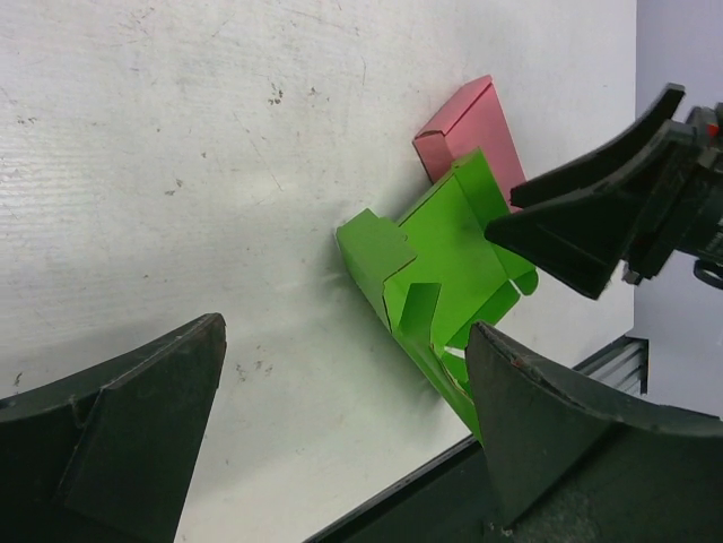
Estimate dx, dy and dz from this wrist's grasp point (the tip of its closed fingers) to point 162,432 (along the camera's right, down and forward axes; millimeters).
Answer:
(-41, 19, -46)

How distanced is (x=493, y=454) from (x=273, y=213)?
0.17 metres

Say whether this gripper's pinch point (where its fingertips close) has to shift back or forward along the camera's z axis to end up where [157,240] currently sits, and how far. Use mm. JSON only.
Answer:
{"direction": "forward", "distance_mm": 56}

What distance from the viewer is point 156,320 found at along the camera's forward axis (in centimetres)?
20.7

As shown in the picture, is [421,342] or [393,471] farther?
[393,471]

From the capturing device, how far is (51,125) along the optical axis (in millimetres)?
176

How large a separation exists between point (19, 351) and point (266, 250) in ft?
0.39

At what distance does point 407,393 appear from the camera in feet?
1.09

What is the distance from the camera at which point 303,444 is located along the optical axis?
0.882ft

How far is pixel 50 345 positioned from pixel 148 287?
0.04 meters

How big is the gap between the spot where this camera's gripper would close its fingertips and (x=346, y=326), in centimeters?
13.9

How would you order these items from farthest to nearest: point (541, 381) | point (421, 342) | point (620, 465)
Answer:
point (421, 342) → point (541, 381) → point (620, 465)

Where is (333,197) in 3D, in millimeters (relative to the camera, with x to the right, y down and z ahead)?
(-16, -49, 276)

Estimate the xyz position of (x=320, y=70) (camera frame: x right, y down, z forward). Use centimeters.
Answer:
(-2.3, -12.3, 26.4)

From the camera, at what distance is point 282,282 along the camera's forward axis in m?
0.25

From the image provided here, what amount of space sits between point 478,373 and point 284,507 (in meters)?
0.18

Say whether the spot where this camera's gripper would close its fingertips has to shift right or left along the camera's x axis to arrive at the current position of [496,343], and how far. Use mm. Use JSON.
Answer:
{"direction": "right", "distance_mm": 41}

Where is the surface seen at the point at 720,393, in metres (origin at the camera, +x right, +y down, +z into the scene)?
(0.551, 0.178, 0.670)

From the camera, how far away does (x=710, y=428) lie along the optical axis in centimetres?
6.2

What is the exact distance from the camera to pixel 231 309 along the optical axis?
0.23 meters

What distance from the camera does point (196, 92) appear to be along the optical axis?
214mm

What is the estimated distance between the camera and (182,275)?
0.21 metres

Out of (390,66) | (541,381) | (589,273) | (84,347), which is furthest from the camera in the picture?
(390,66)

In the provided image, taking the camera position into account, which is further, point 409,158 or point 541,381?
point 409,158

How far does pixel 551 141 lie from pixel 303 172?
33.3 centimetres

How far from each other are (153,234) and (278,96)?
0.10 m

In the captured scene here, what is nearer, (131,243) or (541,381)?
(541,381)
